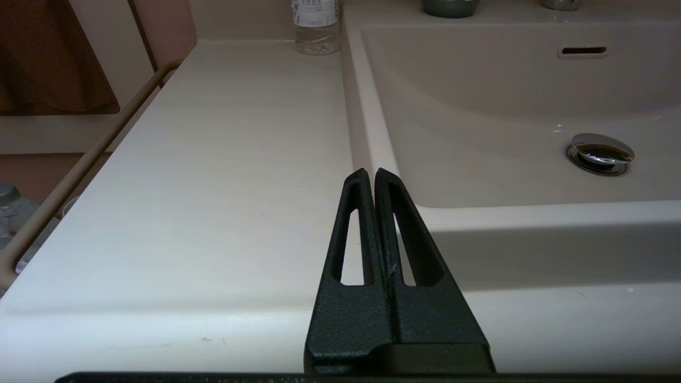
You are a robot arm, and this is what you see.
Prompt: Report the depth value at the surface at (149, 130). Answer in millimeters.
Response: 347 millimetres

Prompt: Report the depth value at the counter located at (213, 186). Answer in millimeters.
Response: 287 millimetres

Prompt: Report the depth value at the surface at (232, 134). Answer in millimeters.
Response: 344 millimetres

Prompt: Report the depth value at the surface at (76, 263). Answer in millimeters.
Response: 229 millimetres

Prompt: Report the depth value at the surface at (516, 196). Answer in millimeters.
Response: 355 millimetres

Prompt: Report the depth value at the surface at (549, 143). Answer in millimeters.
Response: 442 millimetres

